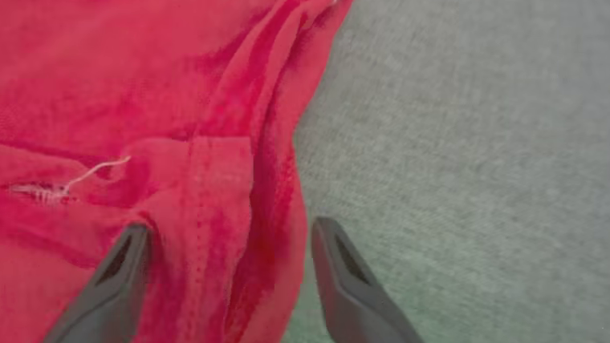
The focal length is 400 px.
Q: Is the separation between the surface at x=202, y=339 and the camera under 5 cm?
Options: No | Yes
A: No
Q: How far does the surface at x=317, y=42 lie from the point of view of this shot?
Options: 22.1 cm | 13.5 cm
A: 13.5 cm
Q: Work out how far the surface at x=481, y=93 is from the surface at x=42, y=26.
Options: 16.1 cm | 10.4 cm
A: 16.1 cm
